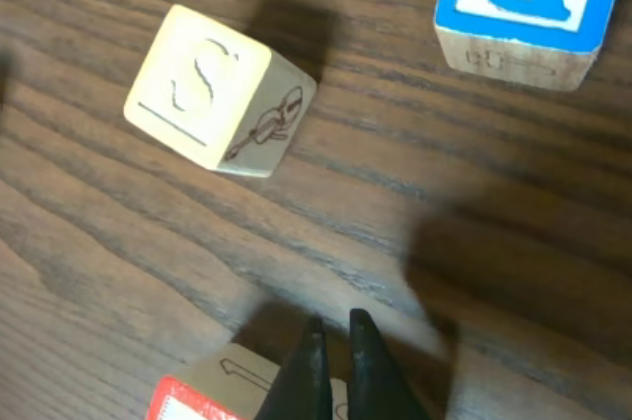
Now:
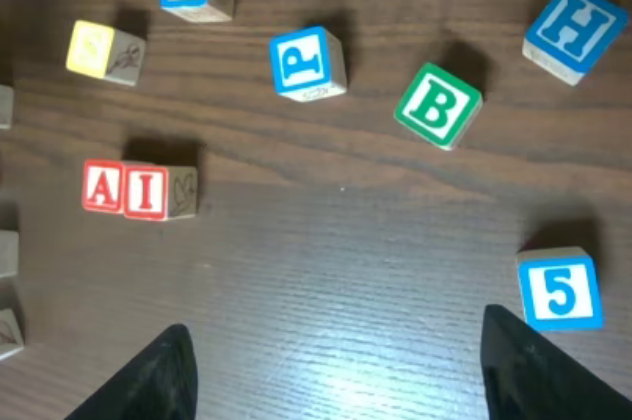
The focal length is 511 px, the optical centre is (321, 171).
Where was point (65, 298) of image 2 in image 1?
out of view
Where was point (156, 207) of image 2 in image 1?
out of view
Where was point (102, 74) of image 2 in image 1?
[215, 161]
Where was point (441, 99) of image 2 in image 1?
out of view
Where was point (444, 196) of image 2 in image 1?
out of view
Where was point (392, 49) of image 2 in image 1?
out of view
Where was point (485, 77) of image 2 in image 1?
out of view
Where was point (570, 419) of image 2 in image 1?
on the gripper
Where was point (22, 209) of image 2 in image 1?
out of view
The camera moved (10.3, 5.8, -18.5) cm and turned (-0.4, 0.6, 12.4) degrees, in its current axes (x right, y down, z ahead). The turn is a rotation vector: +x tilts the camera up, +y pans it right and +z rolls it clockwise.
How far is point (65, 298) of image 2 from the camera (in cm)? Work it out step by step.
Same point in image 1: out of view, so can't triangulate
Depth ≈ 34.3 cm
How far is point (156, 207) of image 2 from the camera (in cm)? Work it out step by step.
Same point in image 1: out of view, so can't triangulate
Depth ≈ 28.2 cm
